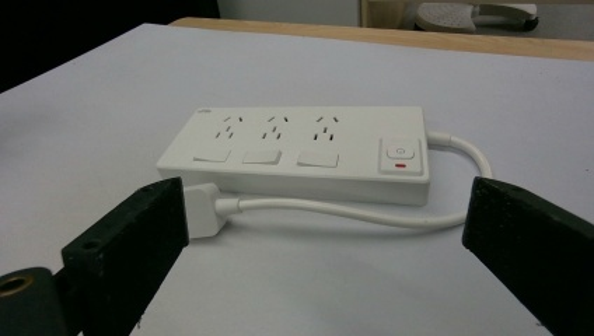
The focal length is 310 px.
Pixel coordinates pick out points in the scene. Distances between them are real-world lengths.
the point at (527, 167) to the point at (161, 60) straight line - 19.4 inches
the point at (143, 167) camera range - 11.5 inches
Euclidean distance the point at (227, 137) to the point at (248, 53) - 9.2 inches
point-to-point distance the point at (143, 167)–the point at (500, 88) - 13.8 inches
